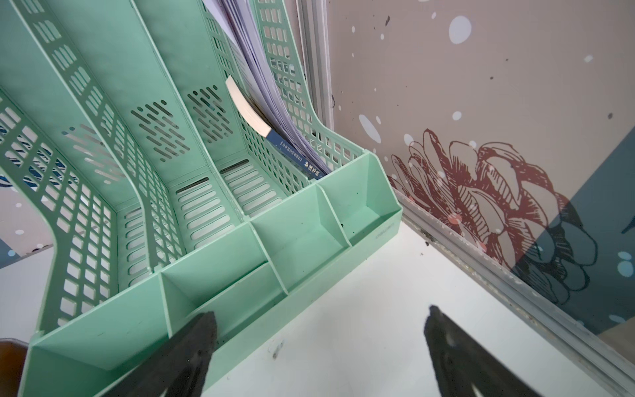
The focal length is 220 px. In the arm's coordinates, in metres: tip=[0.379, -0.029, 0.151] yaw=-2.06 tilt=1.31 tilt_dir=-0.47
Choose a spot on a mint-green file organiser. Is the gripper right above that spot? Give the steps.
Mint-green file organiser: at (206, 213)
Spot straight below the gripper: (333, 395)
Gap right in the image: about -0.191 m
Gap up in the image: about 0.208 m
Image right, in the arm's axes = (cos(yaw), sin(yaw)) = (cos(-2.06), sin(-2.06)) = (-0.470, -0.883)
Image up, in the arm's axes = (-sin(yaw), cos(yaw)) = (0.883, -0.470)
Move = gap right * image right + gap up * image up = -0.191 * (-0.470, -0.883) + 0.208 * (0.883, -0.470) = (0.273, 0.071) m
Target = tip + move = (0.379, -0.029) + (0.273, 0.071) = (0.652, 0.042) m
Distance to move = sqrt(0.273^2 + 0.071^2) = 0.282 m
Lined up (within 0.02 m)? 0.282 >= 0.02, so no
